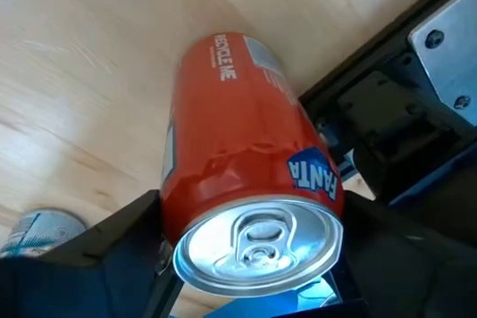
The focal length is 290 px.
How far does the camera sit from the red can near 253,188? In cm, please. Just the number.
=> 7.9
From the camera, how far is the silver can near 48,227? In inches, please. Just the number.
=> 8.6
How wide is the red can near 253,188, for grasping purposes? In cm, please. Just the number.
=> 5.7
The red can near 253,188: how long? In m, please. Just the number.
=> 0.121
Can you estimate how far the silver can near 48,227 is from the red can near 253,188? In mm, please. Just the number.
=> 205
